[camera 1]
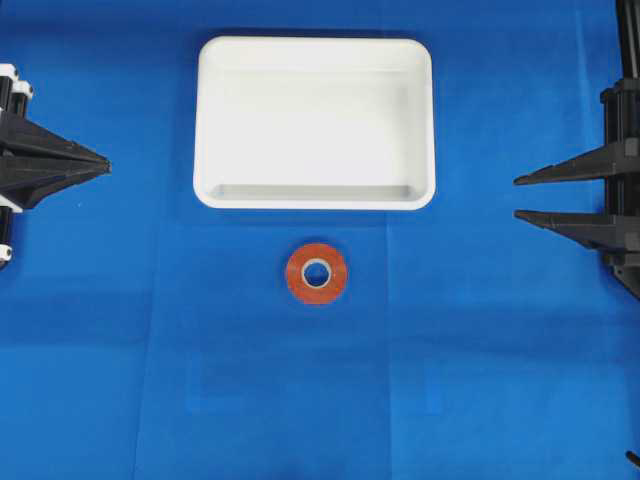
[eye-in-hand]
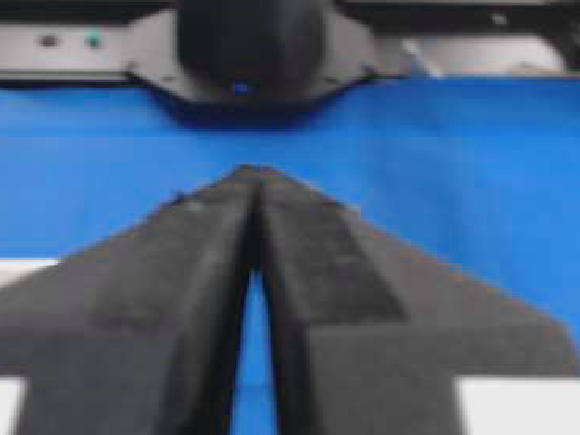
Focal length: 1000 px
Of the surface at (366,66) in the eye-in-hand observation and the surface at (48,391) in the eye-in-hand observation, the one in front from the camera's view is the surface at (48,391) in the eye-in-hand observation.
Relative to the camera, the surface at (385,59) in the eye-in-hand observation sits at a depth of 84.7 centimeters.
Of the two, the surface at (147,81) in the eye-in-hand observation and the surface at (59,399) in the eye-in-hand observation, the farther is the surface at (147,81) in the eye-in-hand observation.
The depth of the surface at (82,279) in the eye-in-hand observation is 10.4 centimeters.
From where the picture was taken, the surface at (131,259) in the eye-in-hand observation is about 11.2 centimeters away.
